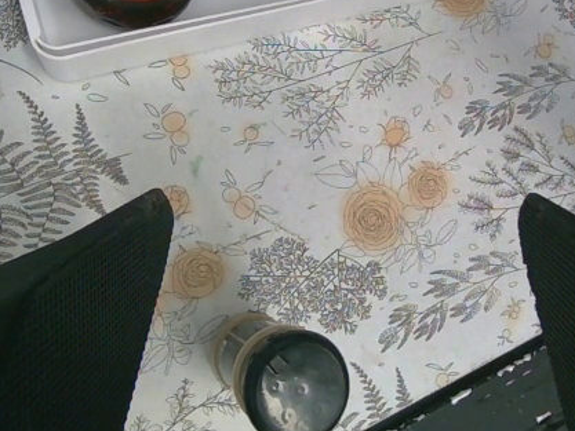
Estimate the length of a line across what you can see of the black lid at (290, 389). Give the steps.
True size: about 3.9 cm
Edges: (243, 389), (348, 389)
Size in pixels = 348 - 243 = 105 px
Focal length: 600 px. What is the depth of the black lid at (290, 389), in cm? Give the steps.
Depth = focal length * true size / size in pixels = 600 * 3.9 / 105 = 22.3 cm
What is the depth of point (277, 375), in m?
0.217
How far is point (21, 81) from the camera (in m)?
0.303
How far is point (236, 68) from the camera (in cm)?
34.4
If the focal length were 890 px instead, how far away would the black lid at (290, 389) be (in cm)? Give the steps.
Depth = focal length * true size / size in pixels = 890 * 3.9 / 105 = 33.1 cm
